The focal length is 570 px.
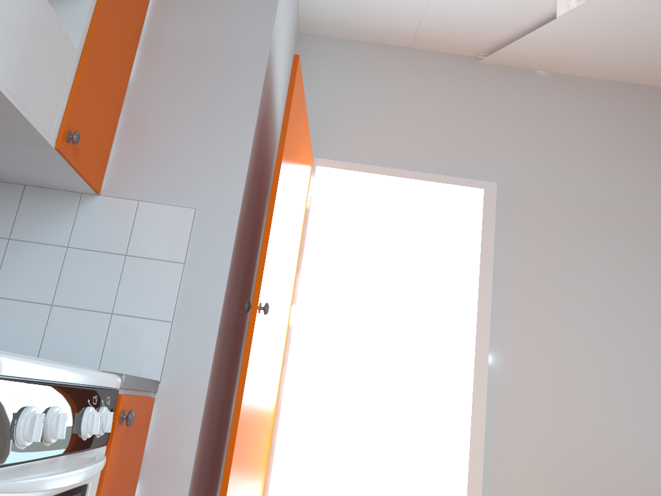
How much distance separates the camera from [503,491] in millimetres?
2505

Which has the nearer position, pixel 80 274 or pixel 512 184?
pixel 80 274

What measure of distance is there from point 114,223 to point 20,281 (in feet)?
1.09

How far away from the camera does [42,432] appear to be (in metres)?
0.92

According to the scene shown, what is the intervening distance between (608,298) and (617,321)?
0.12 m

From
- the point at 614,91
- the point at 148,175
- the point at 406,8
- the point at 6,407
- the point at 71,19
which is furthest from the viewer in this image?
the point at 614,91

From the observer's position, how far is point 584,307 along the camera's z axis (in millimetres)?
2746

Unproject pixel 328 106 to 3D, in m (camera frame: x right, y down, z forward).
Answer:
(0.08, -0.71, 3.00)

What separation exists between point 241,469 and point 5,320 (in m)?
0.86

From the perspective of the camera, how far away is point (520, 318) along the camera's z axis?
8.93 feet

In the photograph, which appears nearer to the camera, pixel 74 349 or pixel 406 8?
pixel 74 349

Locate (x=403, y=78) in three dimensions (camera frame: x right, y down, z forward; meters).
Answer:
(0.48, -0.87, 3.07)

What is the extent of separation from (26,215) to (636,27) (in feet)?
9.00

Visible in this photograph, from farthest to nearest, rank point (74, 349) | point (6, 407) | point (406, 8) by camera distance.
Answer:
1. point (406, 8)
2. point (74, 349)
3. point (6, 407)

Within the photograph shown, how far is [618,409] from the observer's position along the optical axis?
262 cm

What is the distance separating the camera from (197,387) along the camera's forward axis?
1704 millimetres

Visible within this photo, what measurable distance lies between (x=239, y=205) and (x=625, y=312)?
1999 millimetres

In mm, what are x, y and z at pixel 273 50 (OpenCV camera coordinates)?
(-150, -716, 2140)

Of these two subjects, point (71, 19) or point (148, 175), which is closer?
point (71, 19)

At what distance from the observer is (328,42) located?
3.11m

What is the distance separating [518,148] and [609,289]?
0.83 m

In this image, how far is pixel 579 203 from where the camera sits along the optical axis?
9.50 ft

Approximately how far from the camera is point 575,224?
2863 millimetres
